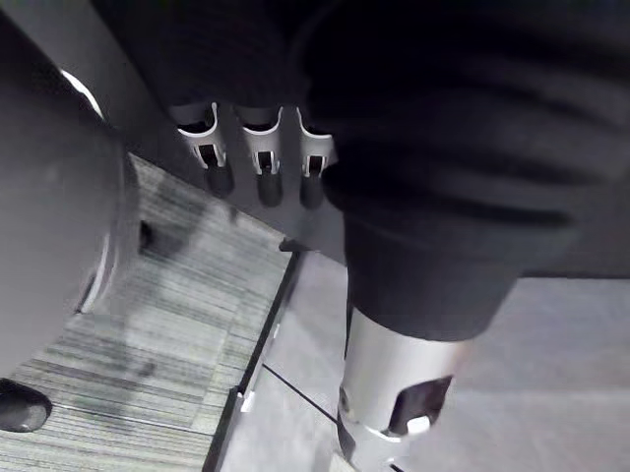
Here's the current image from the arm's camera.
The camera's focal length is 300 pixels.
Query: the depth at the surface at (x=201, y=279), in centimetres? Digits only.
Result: 61.8
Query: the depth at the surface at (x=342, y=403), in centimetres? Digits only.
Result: 8.9
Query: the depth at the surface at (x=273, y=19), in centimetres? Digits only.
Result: 5.0
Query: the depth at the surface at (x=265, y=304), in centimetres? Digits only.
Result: 69.5
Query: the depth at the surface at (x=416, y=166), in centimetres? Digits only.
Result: 4.8
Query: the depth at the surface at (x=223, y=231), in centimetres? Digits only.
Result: 64.5
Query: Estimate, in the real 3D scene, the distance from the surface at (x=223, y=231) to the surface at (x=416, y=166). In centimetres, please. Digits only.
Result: 64.1
